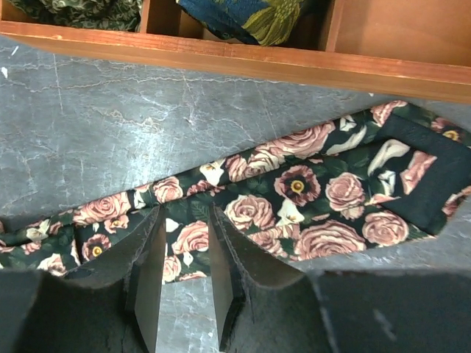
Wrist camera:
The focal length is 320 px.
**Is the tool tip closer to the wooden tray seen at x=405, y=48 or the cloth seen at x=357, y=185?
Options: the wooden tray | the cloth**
the cloth

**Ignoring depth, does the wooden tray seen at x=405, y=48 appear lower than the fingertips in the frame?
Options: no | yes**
no

